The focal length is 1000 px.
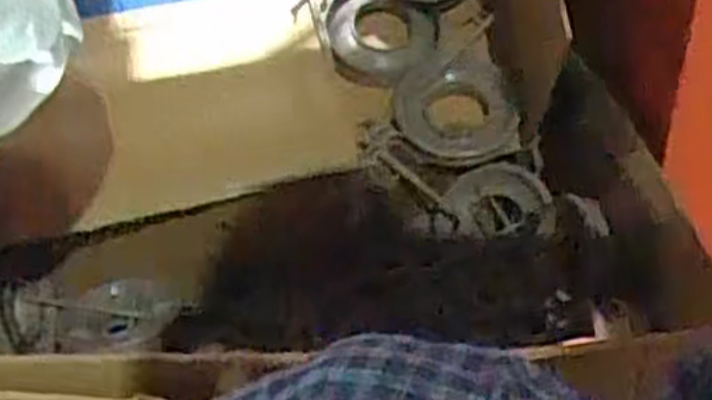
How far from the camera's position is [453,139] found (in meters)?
1.040

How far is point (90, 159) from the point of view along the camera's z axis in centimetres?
105.8

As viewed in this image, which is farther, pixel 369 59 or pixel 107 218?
pixel 369 59

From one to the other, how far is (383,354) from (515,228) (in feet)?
1.883

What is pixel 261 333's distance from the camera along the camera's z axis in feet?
3.682

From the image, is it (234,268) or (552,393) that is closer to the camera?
(552,393)

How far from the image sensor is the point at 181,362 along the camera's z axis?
606mm

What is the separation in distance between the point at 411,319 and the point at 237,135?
287mm

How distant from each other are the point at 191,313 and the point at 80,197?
0.556 ft

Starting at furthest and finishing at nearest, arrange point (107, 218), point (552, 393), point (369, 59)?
point (369, 59)
point (107, 218)
point (552, 393)

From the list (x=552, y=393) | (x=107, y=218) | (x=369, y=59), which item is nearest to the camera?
(x=552, y=393)

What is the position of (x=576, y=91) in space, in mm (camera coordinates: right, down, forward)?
(212, -103, 946)

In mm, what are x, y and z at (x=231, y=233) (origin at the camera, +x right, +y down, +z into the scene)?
(-126, 34, 1031)

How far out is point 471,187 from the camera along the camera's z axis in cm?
103.6

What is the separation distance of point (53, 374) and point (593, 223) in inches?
20.14

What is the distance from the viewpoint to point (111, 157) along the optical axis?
106.2 cm

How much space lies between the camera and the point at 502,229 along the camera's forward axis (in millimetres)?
1059

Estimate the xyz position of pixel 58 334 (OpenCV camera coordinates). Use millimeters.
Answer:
(-308, 139, 1058)

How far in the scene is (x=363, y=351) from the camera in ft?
1.617

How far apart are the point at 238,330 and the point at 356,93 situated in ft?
0.954

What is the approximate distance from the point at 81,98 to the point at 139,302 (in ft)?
0.719

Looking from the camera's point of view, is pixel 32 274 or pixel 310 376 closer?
pixel 310 376

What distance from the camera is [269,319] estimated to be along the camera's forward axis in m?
1.112
